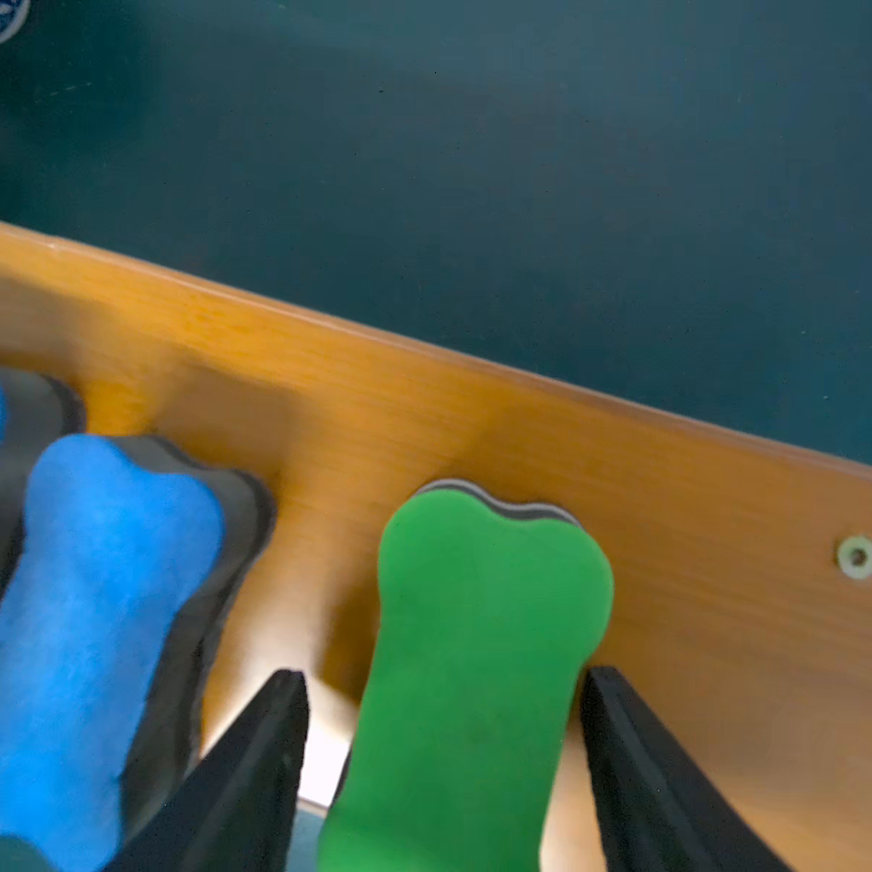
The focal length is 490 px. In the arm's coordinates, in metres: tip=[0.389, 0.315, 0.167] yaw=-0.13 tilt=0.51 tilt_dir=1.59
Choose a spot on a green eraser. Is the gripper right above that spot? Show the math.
Green eraser: pixel (473, 604)
Going straight down, the gripper lands at: (452, 711)
Error right in the picture: about 0.004 m
Error up in the picture: about 0.023 m
Picture right, in the arm's axes = (cos(yaw), sin(yaw)) = (cos(-0.13), sin(-0.13)) = (0.992, -0.130)
Picture up, in the arm's axes = (-sin(yaw), cos(yaw)) = (0.130, 0.992)
Move = error right * picture right + error up * picture up = 0.004 * (0.992, -0.130) + 0.023 * (0.130, 0.992) = (0.007, 0.022) m
Target = tip + move = (0.389, 0.315) + (0.007, 0.022) = (0.396, 0.337) m
Length of the move = sqrt(0.007^2 + 0.022^2) = 0.023 m
Lined up (within 0.02 m)? 0.023 >= 0.02, so no
